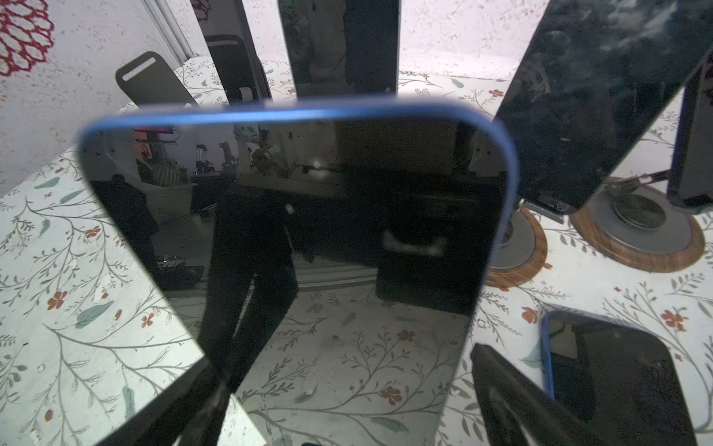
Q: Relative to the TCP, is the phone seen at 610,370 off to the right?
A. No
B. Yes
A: B
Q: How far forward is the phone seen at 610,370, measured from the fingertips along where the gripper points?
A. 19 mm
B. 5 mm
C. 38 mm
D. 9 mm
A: C
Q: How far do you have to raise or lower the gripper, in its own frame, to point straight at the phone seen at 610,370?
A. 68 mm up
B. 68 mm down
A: B
